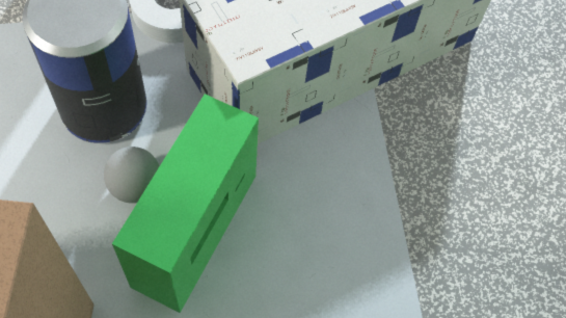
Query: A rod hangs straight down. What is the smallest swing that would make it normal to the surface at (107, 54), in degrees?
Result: 90 degrees.
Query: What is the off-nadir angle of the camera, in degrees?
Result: 27 degrees.
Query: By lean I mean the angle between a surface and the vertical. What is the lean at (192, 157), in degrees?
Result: 90 degrees.
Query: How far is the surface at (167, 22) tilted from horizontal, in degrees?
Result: 0 degrees.
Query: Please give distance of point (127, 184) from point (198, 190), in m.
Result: 0.08 m.
